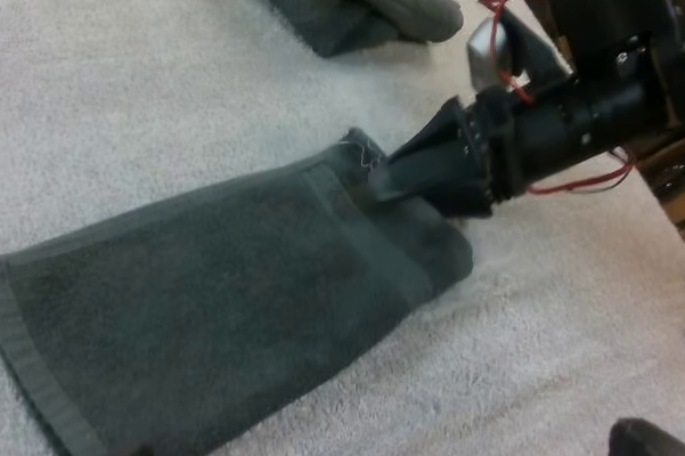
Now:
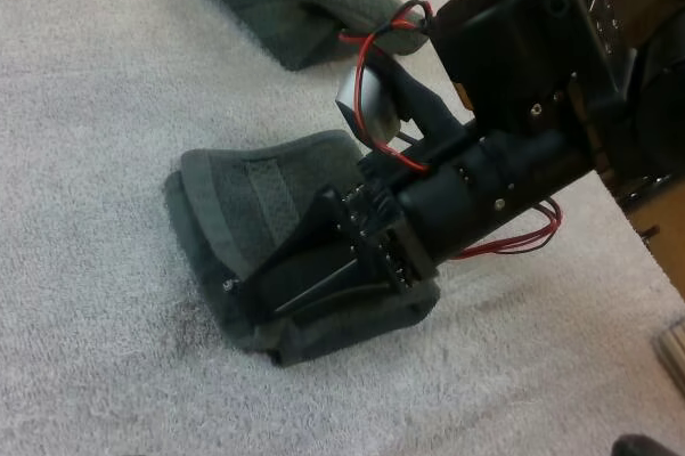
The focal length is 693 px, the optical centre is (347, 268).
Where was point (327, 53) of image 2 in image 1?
[360, 39]
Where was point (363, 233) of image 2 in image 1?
moved
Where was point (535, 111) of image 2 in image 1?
moved
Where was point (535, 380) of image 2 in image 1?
[565, 371]
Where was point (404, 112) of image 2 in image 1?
moved
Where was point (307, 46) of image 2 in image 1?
[339, 32]
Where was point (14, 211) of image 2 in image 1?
[51, 196]
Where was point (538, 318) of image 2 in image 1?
[570, 309]
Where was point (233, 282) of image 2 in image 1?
moved
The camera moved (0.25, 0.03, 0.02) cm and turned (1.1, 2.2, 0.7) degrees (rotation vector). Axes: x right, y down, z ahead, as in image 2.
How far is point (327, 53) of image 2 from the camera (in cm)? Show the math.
Same point in image 1: (360, 39)
Lens distortion: small
With the camera's turn undone = (360, 39) rotated by (-1.1, -2.2, -0.7) degrees = (331, 54)
Disparity in x = 331 − 327 = 4 px, too small to triangulate
Depth ≈ 56.1 cm
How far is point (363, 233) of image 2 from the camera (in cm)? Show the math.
Same point in image 1: it moved, so can't triangulate
Depth ≈ 31.7 cm
